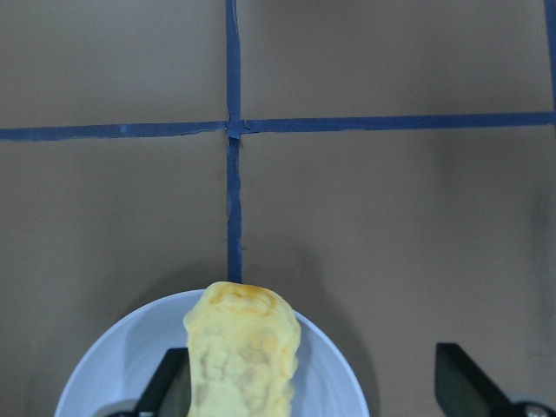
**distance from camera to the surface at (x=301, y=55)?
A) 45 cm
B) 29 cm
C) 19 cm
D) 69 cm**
B

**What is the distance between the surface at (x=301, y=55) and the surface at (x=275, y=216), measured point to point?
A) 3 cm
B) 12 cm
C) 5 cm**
B

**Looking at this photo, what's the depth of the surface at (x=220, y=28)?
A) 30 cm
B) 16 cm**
A

